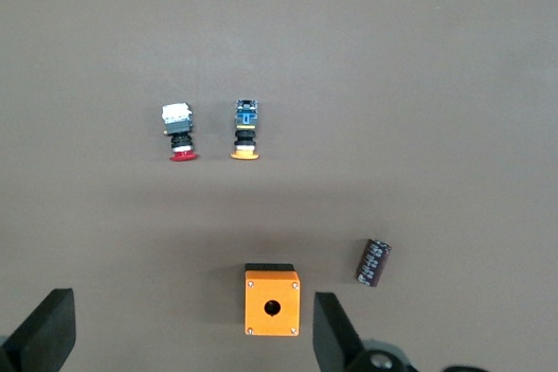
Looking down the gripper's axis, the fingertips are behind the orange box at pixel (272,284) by 36.2 cm.
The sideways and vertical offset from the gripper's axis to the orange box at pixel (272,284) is 7.7 cm to the right and 15.7 cm down.
